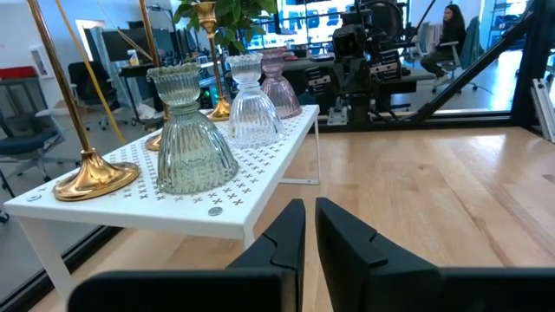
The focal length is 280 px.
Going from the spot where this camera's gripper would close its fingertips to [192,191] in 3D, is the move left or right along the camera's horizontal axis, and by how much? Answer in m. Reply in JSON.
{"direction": "left", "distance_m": 0.076}

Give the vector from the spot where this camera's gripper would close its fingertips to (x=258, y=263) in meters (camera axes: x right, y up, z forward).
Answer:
(-0.015, -0.003, -0.049)

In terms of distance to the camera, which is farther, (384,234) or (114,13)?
(114,13)

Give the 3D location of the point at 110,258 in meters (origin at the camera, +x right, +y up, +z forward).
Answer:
(-0.221, -0.131, 0.364)

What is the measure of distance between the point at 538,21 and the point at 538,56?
7.2 cm

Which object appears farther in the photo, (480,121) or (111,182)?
(480,121)

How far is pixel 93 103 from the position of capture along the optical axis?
459.7 centimetres

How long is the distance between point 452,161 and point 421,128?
19.8 cm

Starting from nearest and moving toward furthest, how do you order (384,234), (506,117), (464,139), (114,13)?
(384,234)
(464,139)
(506,117)
(114,13)

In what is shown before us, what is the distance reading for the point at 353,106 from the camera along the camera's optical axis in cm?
71.8

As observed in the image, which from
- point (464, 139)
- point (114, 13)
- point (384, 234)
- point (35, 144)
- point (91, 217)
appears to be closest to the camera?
point (91, 217)

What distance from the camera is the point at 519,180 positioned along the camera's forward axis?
0.432 m

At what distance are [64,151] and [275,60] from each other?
3.982 m

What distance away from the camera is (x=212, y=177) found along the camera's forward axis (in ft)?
0.711

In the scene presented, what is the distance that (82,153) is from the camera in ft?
0.754

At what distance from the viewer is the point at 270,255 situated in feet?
0.208

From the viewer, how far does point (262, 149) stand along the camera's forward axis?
0.939ft

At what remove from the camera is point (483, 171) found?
469mm

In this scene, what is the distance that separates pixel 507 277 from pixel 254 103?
0.909 ft

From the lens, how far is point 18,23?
3.936m

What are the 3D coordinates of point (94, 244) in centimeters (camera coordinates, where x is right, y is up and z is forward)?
(-25.4, -11.8, 38.2)

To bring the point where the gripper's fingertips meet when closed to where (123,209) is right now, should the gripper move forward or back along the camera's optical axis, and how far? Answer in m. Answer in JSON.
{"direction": "forward", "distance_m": 0.090}

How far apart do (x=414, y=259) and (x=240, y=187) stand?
6.44 inches

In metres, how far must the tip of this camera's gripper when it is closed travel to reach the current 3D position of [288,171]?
0.437

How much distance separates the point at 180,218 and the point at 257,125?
0.139 metres

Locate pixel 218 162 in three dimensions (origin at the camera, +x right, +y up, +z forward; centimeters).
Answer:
(-4.8, -0.3, 22.3)

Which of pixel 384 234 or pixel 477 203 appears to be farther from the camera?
pixel 477 203
